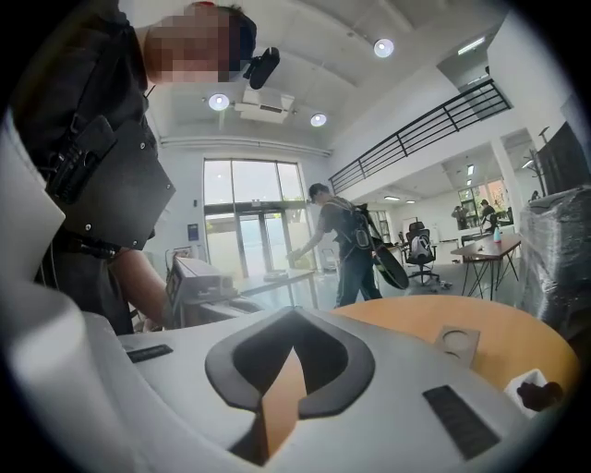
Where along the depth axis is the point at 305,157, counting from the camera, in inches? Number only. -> 272.6
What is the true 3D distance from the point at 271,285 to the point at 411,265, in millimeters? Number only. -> 3635
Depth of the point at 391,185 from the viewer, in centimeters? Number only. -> 477.9
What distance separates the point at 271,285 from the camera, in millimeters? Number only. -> 1968
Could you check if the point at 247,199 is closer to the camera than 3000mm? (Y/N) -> N
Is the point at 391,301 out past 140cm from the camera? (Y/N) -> N
